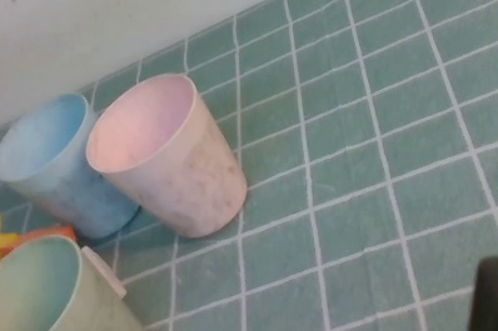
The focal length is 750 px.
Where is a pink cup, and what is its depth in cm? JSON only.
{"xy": [168, 155], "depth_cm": 40.8}
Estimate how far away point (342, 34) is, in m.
0.52
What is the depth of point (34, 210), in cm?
57.4
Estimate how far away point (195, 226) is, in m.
0.45
